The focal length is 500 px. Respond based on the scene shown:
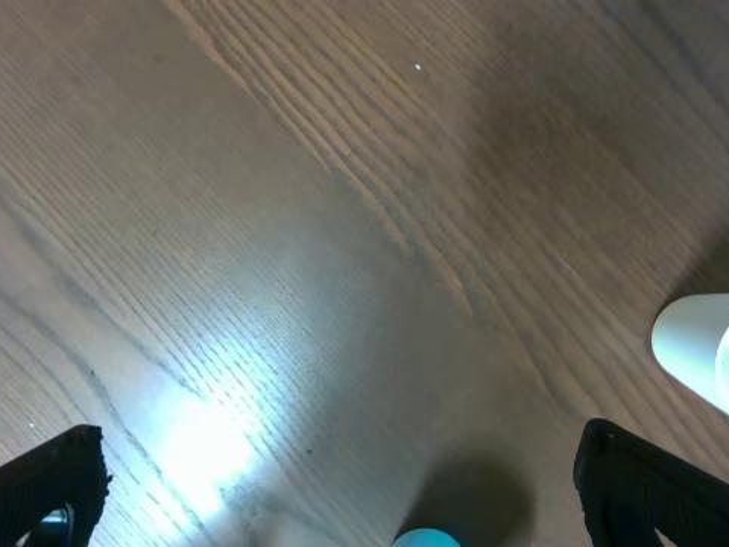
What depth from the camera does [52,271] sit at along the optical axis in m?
0.36

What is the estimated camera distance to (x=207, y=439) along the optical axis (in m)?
0.36

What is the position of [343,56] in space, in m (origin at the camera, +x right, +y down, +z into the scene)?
(-0.015, -0.152, 0.345)

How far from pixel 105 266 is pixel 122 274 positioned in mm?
14

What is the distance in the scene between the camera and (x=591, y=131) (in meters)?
0.34

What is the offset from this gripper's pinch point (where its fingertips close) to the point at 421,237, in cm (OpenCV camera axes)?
(4.7, -5.9, 25.5)

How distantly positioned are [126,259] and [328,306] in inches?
6.10

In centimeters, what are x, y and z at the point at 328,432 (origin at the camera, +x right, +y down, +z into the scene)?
(-2.7, 11.6, 35.8)

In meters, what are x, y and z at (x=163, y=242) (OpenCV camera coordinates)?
(-0.149, -0.023, 0.353)

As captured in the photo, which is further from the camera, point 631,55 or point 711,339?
point 631,55

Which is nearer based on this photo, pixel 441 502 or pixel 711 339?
pixel 711 339

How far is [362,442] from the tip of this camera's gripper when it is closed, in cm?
27.8

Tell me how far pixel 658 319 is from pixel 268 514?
308 mm

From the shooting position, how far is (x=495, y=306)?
13.83 inches

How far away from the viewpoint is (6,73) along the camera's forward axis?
34.9 centimetres

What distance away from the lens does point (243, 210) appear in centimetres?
35.1

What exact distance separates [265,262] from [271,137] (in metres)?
0.09

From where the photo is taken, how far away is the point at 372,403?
356 mm

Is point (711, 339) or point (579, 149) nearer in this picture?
point (711, 339)

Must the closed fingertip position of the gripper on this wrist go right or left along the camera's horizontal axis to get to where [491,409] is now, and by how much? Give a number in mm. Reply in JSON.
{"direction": "right", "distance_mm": 97}

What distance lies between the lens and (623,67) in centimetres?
34.1

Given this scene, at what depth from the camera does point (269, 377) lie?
1.172ft

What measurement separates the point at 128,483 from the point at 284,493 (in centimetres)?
12.2

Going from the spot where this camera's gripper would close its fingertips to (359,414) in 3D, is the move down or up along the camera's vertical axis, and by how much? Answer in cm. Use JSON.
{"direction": "down", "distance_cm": 6.8}

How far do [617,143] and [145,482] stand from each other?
16.52 inches
